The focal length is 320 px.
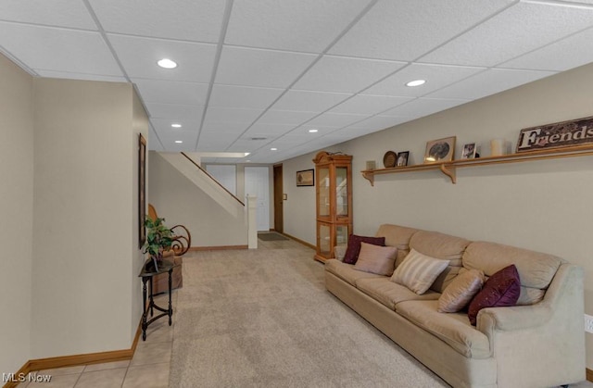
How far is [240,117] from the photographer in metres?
3.71

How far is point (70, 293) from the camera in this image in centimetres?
254

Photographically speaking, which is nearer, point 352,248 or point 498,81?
point 498,81

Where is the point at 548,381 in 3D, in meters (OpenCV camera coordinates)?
(1.73, 1.28, 2.20)

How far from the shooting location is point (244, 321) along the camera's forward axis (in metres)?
3.38

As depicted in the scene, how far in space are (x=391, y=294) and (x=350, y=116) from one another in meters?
1.99

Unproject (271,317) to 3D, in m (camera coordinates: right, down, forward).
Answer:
(-0.28, 1.34, 3.49)

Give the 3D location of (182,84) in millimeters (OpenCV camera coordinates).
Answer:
(-909, -869, 2555)

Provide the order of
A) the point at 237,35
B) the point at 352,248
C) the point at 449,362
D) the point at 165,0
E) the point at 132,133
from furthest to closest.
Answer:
the point at 352,248, the point at 132,133, the point at 449,362, the point at 237,35, the point at 165,0

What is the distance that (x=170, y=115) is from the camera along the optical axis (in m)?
3.59

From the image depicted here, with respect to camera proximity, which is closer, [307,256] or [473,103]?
[473,103]

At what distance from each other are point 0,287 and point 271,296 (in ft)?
8.89

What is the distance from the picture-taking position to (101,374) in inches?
95.7

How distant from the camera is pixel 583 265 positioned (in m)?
2.35

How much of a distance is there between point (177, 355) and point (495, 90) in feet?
11.7

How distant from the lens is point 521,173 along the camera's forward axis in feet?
9.05

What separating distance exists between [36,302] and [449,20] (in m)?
3.37

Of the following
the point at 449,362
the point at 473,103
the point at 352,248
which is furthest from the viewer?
the point at 352,248

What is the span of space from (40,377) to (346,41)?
3.17 m

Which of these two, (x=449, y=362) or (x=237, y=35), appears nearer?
(x=237, y=35)

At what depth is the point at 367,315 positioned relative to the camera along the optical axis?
3275 mm

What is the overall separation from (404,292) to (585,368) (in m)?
1.32

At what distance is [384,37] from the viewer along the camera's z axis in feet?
5.94
